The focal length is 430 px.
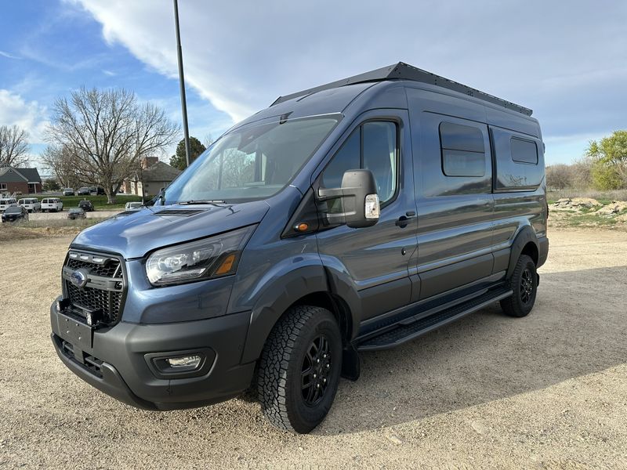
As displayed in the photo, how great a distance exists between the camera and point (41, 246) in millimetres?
13203

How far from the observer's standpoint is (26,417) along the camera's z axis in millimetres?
3133

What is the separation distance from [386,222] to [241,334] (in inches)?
60.2

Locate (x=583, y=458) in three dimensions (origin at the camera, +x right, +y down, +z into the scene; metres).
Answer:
(1.61, 1.33, 2.57)

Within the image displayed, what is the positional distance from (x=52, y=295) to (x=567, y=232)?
51.1 feet

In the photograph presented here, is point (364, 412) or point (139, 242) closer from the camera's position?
point (139, 242)

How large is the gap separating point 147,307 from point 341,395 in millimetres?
1766

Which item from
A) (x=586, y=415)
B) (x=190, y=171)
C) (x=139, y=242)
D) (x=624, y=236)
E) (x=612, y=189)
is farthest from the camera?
(x=612, y=189)

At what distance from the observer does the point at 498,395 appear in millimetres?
3373

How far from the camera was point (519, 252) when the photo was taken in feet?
17.4

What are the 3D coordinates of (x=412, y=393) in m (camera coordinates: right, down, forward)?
(0.79, 1.26, 3.43)

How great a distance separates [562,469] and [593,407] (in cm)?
93

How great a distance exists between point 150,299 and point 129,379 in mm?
467

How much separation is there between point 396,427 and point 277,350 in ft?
3.35

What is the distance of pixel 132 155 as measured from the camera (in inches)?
2167

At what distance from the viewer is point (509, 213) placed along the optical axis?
5.12 metres

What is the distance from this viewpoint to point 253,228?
259cm

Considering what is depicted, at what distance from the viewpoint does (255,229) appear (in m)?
2.59

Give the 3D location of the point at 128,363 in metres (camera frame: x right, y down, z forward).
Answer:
(-1.01, 0.70, 2.37)

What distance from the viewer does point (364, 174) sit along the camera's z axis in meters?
2.72

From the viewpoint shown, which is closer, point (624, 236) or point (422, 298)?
point (422, 298)

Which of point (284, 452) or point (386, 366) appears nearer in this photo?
point (284, 452)

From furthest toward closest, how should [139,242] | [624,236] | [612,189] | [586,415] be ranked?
[612,189], [624,236], [586,415], [139,242]
